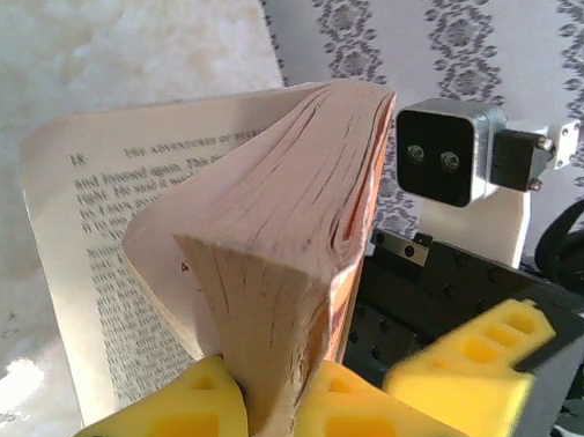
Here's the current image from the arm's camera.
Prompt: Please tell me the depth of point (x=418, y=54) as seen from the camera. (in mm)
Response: 578 mm

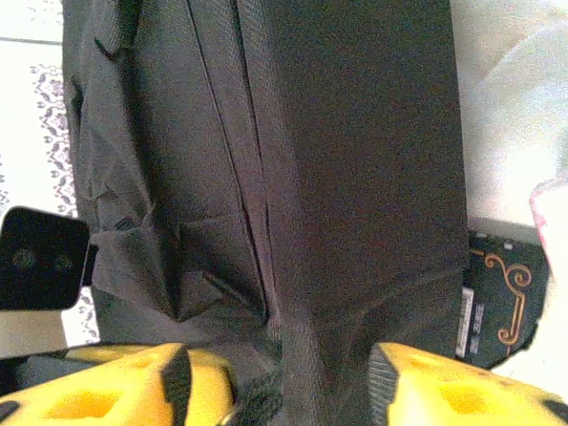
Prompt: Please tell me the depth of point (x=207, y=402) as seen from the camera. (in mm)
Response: 118 mm

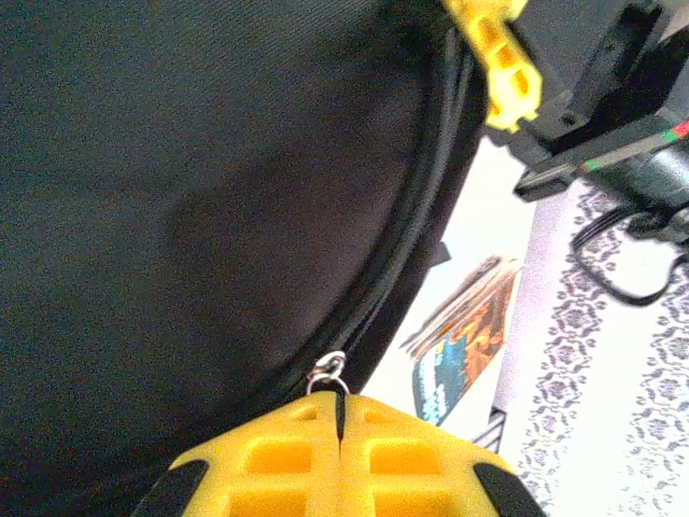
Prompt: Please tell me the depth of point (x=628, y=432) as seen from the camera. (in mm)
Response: 609 mm

